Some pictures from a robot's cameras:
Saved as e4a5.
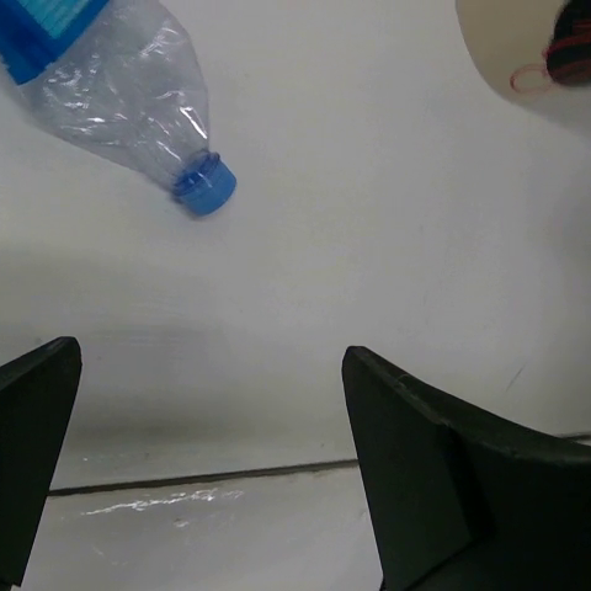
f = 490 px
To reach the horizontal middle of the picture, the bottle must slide right.
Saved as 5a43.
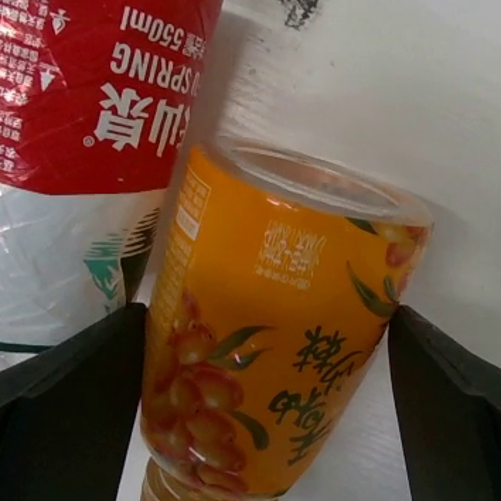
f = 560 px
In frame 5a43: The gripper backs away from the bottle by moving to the right.
